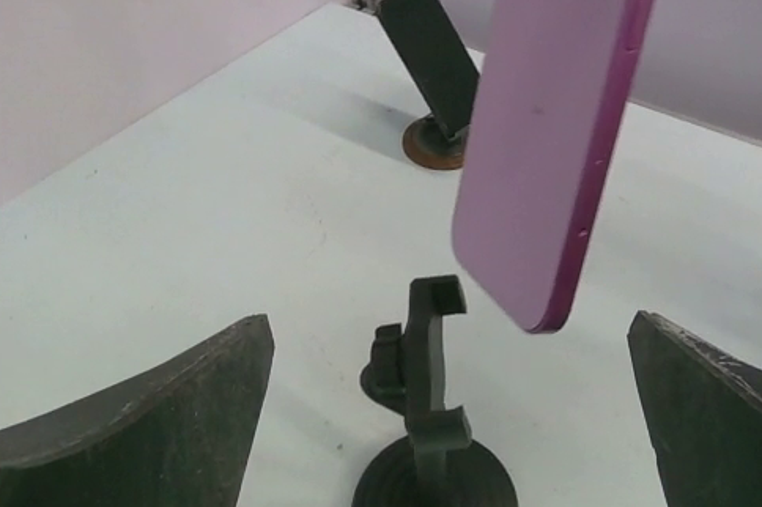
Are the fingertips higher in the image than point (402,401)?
yes

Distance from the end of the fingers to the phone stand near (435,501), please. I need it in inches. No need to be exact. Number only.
12

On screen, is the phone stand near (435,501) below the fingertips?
yes

